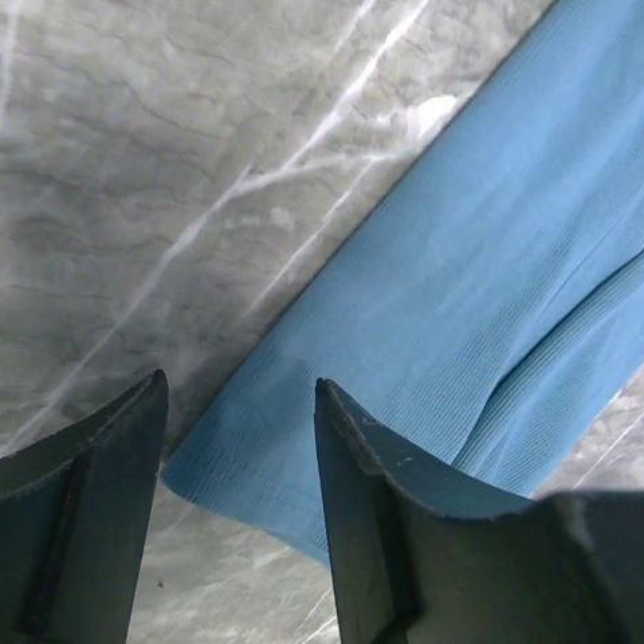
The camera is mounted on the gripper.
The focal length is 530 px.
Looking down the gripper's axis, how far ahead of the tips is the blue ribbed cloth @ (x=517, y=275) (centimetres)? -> 6.3 cm
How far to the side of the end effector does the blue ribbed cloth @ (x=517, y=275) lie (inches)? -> right: 4.1 in
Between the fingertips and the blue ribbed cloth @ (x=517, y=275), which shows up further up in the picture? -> the blue ribbed cloth @ (x=517, y=275)
